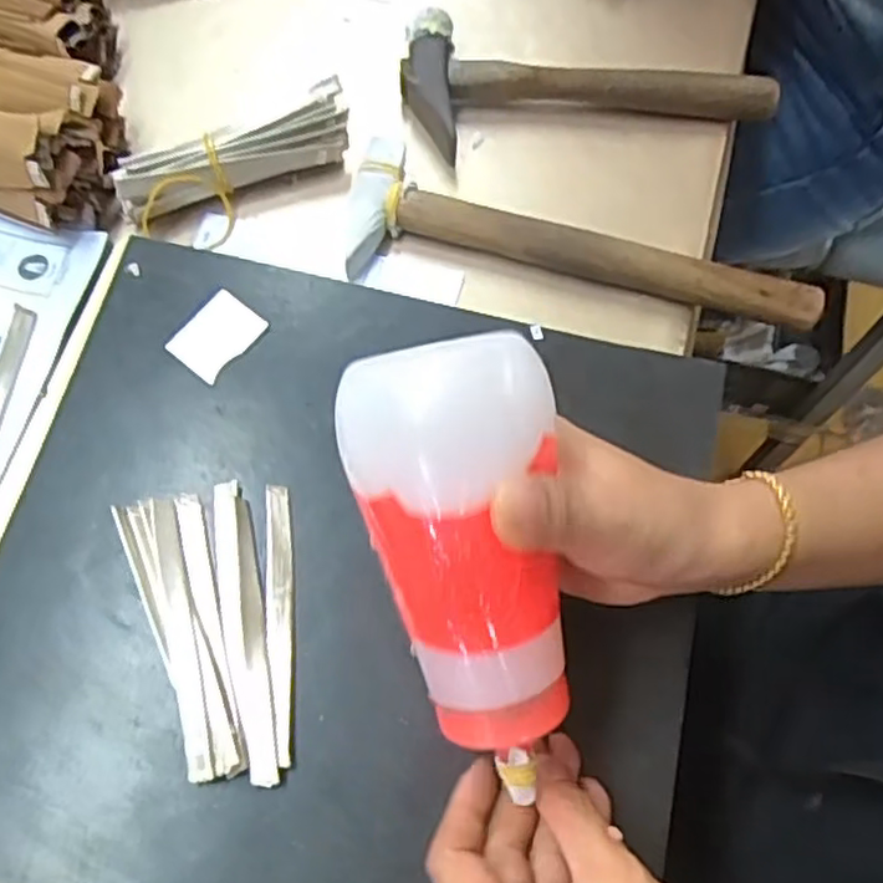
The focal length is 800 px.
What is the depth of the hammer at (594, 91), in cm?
45.6
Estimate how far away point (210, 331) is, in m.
0.39
